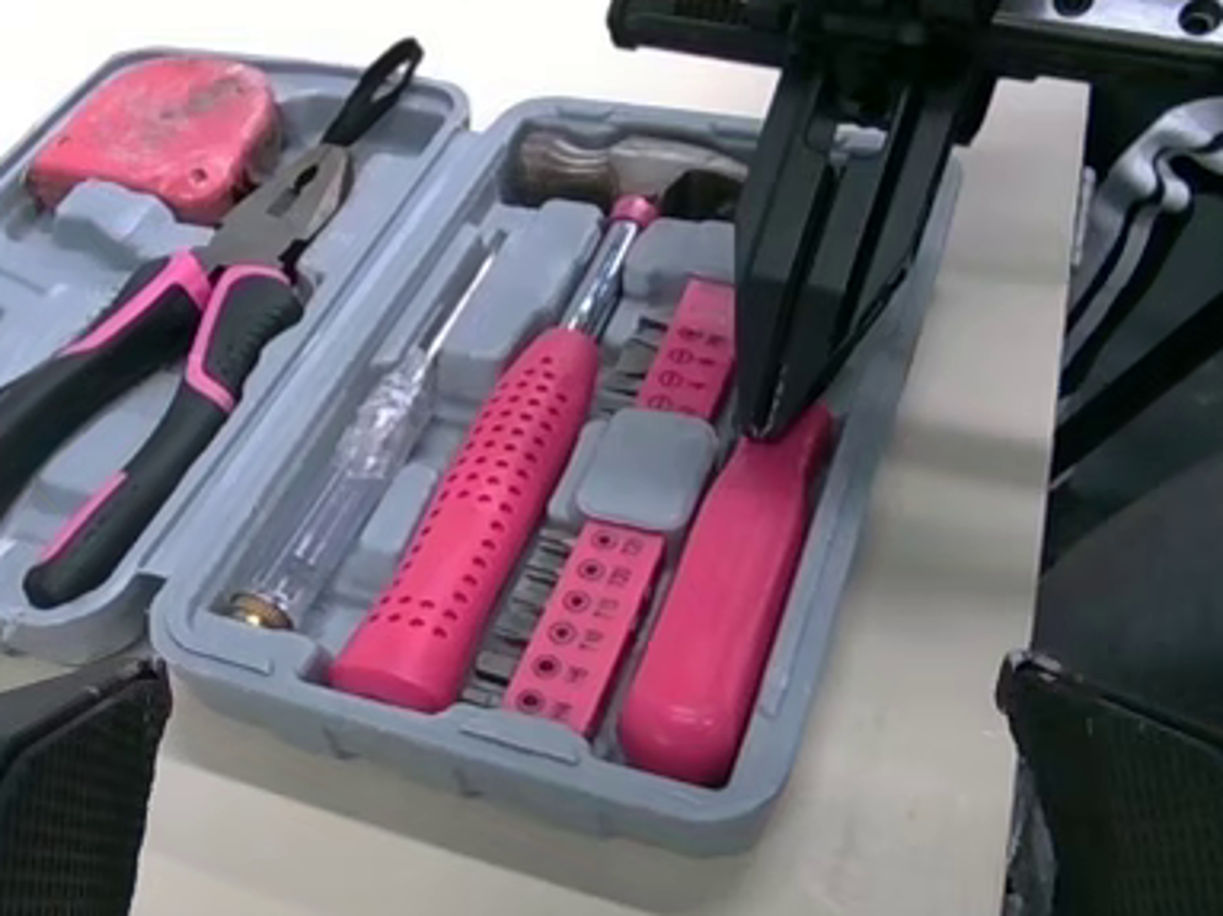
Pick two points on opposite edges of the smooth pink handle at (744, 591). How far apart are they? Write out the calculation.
Actual size: about 2.0 cm
Edges: (679, 567), (783, 606)
Size in pixels = sqrt((783 - 679)^2 + (606 - 567)^2) = 111 px
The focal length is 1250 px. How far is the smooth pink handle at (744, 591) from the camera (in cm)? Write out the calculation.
Depth = focal length * actual size / size in pixels = 1250 * 2.0 / 111 = 22.5 cm
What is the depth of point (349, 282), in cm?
30.2
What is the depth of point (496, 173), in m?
0.326
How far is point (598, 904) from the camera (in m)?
0.209
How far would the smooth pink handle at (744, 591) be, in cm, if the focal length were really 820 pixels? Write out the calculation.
Depth = focal length * actual size / size in pixels = 820 * 2.0 / 111 = 14.8 cm
